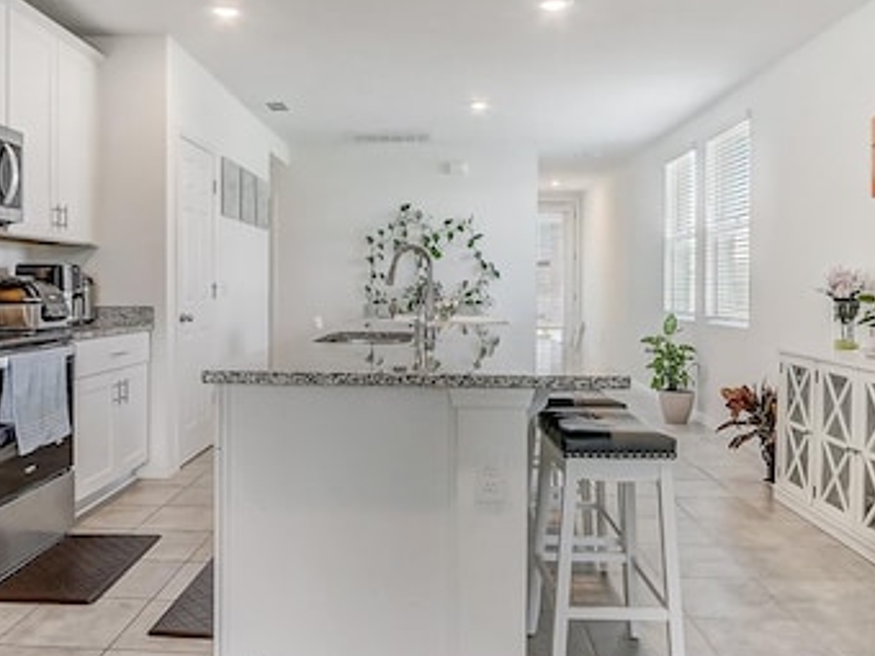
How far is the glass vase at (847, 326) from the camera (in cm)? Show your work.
Edge pixels: (845, 296), (850, 350)
Physical size ≈ 26.5 cm
Size in pixels = √((850 - 845)² + (350 - 296)²) = 54 px
Focal length ≈ 800 px
Depth = focal length · physical size / size in pixels = 800 · 26.5 / 54 = 392.6 cm
